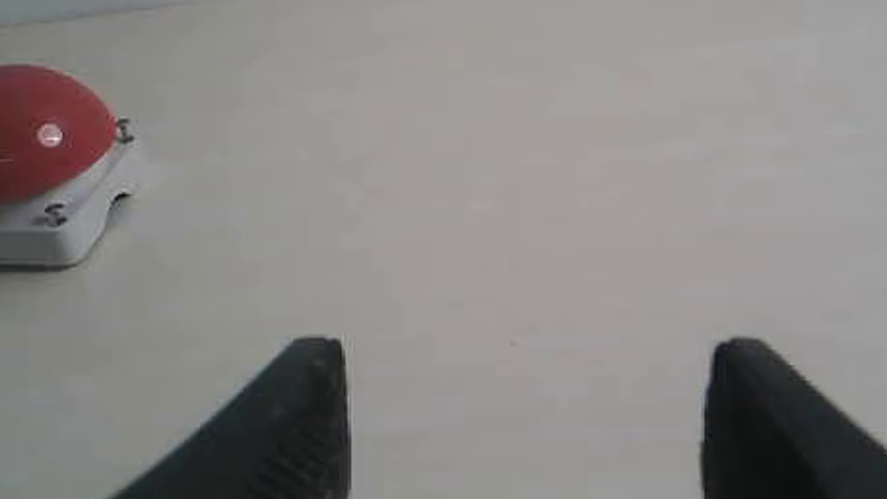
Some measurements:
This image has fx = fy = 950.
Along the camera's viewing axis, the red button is 430mm out.
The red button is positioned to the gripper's left.
